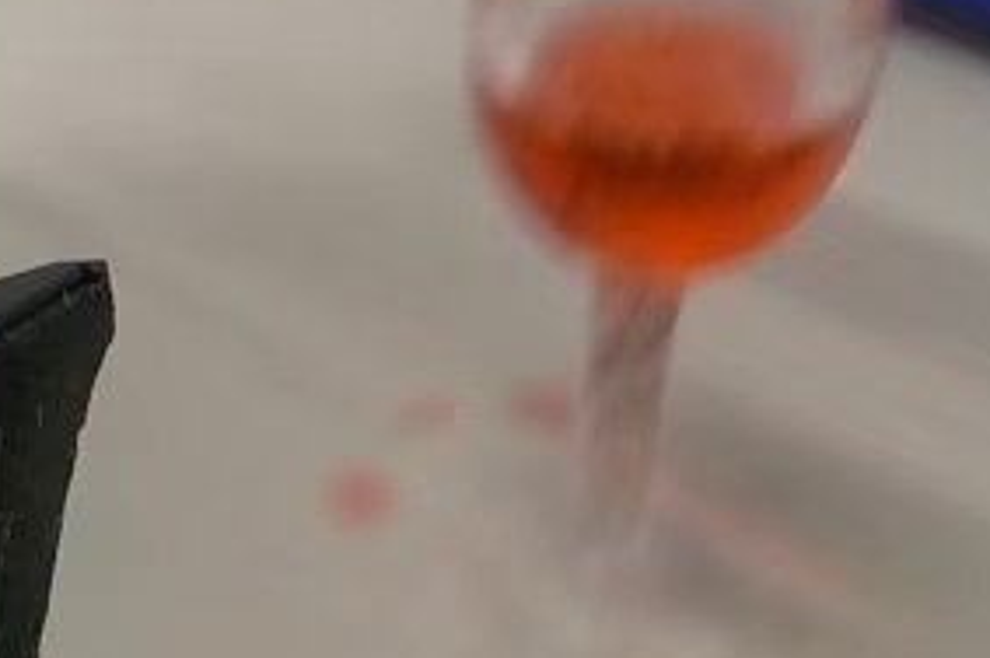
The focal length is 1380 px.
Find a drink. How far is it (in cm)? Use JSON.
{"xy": [652, 138], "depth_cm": 22.9}
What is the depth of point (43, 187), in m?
0.433
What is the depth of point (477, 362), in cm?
36.3
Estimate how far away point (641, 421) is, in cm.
28.5
